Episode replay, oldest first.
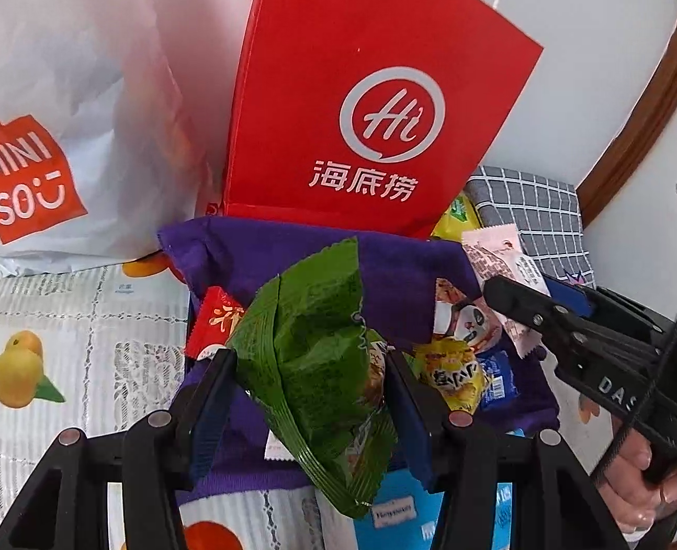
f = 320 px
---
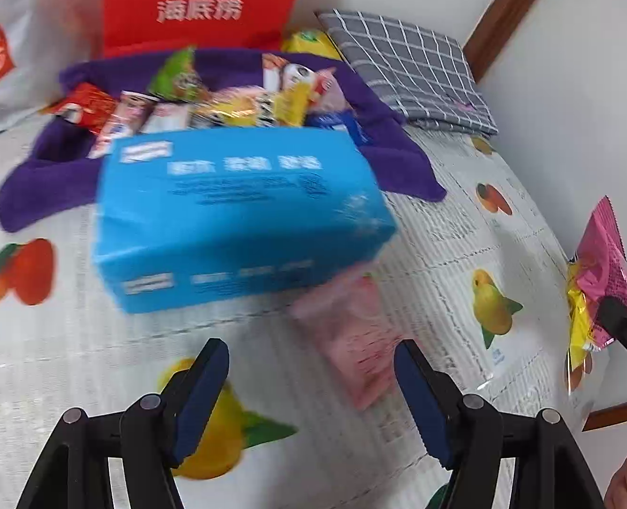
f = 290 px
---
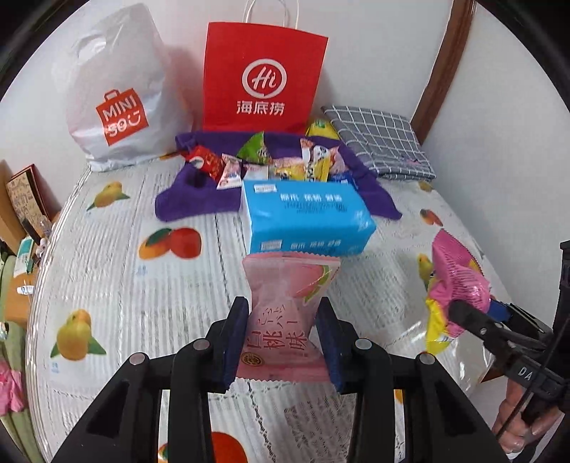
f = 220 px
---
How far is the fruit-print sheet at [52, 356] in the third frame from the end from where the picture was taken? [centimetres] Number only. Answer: 16.4
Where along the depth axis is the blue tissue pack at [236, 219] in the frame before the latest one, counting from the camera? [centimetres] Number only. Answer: 12.4
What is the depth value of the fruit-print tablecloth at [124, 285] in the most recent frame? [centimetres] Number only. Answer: 20.1
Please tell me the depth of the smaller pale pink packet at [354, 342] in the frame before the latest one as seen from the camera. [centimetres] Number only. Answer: 14.5
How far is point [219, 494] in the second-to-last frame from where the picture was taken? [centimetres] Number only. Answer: 10.2
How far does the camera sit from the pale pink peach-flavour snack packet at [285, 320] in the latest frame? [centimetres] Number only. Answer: 10.8
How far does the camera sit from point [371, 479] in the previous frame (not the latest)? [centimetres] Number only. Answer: 12.5
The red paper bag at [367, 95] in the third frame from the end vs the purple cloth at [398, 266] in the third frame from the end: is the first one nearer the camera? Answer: Yes
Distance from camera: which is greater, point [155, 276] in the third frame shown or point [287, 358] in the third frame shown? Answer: point [155, 276] in the third frame shown
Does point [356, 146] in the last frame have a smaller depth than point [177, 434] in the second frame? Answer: No
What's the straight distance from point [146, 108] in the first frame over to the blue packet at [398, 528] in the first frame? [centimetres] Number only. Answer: 28.6
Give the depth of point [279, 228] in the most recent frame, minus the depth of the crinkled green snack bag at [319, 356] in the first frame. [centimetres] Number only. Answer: 12.2
